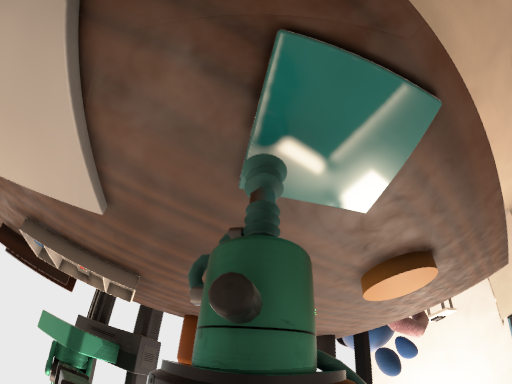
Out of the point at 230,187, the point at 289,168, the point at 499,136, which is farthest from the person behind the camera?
the point at 499,136

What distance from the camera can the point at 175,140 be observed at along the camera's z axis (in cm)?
14.5

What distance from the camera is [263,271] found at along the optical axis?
63mm

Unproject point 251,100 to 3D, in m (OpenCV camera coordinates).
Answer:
(-0.003, -0.053, 0.123)

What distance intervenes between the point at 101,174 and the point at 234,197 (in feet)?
0.409

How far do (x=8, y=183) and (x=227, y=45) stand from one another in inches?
14.84

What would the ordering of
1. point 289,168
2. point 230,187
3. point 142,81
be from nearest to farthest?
point 142,81 < point 289,168 < point 230,187

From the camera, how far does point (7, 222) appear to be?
0.296 m

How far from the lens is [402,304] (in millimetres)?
423

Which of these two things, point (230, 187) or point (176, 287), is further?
point (176, 287)

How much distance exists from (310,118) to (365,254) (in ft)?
0.636

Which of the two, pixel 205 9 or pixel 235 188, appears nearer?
pixel 205 9

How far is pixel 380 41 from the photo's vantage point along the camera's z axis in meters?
0.090

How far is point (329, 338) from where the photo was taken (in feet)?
2.106

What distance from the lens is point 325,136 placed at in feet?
0.421

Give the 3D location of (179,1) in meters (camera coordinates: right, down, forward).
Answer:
(-0.039, -0.097, 0.082)

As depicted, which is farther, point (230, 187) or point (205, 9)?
point (230, 187)

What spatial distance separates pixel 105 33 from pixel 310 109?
0.430ft

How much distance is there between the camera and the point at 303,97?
0.368 feet

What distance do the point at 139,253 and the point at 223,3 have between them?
297 mm

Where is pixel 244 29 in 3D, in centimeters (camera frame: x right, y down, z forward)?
(-0.6, -8.2, 9.4)

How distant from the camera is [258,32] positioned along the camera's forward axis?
9.5cm

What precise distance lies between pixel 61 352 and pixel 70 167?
2.894 ft
